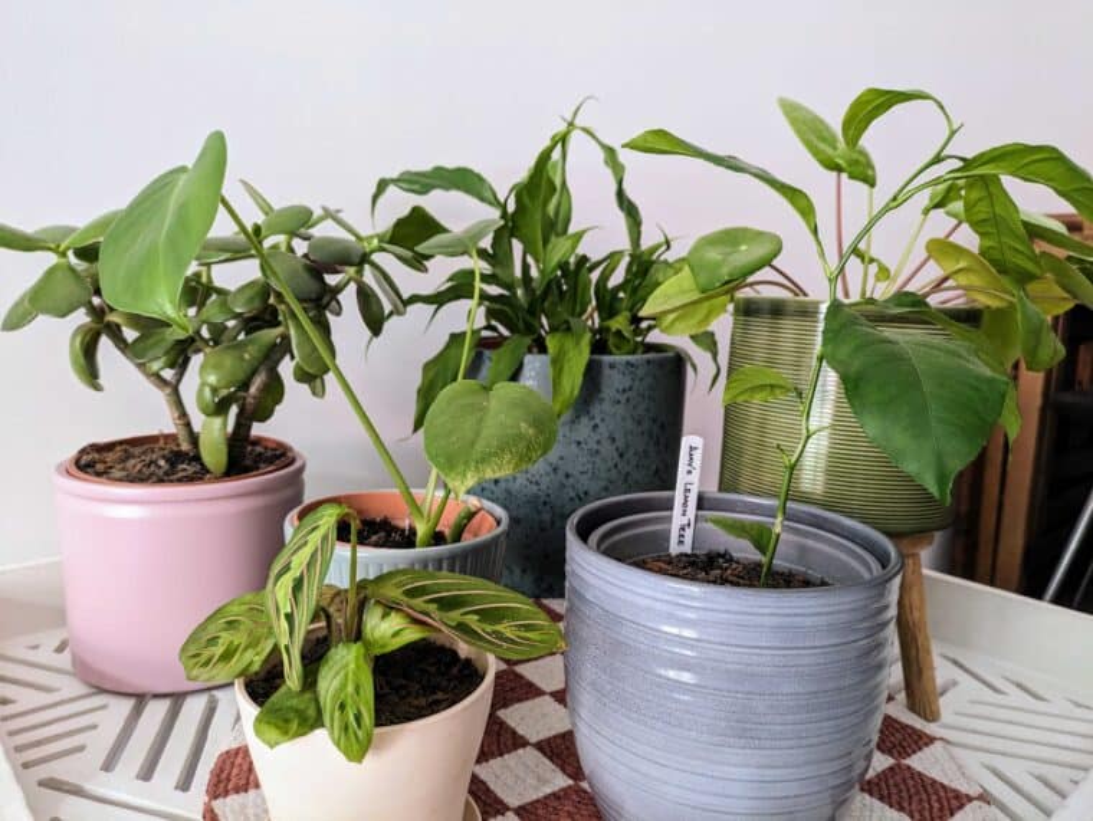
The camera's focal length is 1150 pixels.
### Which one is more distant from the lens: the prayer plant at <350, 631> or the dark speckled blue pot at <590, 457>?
dark speckled blue pot

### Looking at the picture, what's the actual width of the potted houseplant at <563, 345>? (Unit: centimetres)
18.9

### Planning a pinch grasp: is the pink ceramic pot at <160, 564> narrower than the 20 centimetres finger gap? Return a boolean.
true

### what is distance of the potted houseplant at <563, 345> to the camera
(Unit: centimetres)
71.4

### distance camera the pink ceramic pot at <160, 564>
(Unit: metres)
0.647

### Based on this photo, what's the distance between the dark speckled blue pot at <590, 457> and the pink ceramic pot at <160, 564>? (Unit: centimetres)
27.2

